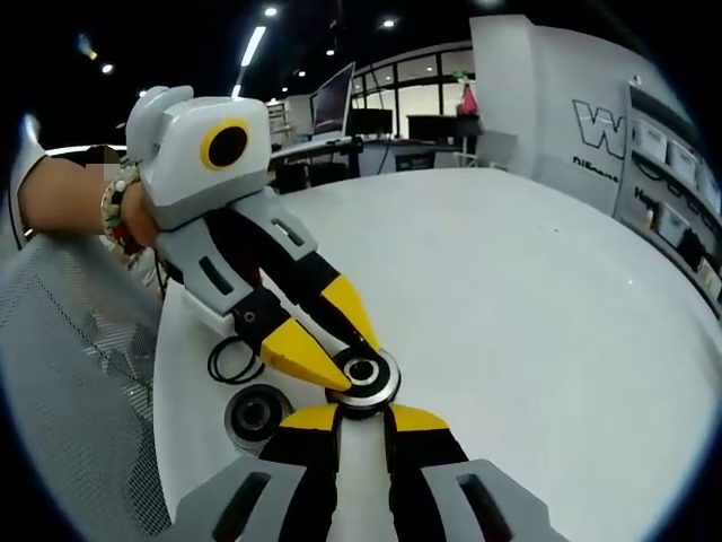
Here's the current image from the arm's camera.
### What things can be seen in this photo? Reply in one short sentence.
I can see a white table, two grippers with yellow tips, round metal parts, black rings, a person's arm, monitors and shelves.

### Pick the farther one: the spot at (469, 208) or the small metal wheel at pixel (368, 381).
the spot at (469, 208)

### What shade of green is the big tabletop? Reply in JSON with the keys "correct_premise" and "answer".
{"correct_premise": false, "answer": "The tabletop is white, not green."}

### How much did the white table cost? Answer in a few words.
Can't tell from the photo.

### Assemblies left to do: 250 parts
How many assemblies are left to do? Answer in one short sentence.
There are 250 parts left to assemble.

